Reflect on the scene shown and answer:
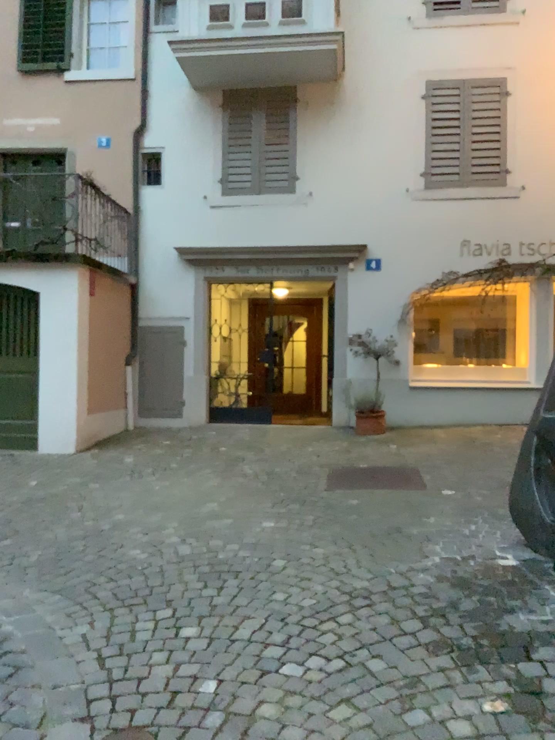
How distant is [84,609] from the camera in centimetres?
315

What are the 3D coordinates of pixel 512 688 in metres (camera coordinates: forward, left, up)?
(2.23, -0.85, -1.18)

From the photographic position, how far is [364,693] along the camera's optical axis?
228 cm

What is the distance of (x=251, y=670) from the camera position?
2490 mm

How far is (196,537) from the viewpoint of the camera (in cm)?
414

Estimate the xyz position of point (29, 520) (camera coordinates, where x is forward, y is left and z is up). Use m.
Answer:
(4.61, 1.85, -1.18)

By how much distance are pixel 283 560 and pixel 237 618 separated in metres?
0.72

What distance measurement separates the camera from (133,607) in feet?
10.3

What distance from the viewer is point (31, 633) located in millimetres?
2920

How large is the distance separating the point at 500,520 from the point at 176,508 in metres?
2.37

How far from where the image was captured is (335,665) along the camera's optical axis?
2.47 metres

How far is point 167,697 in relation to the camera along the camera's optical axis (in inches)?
93.3

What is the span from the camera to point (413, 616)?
2.82m

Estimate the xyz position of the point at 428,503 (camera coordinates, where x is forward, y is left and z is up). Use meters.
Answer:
(4.58, -1.12, -1.05)
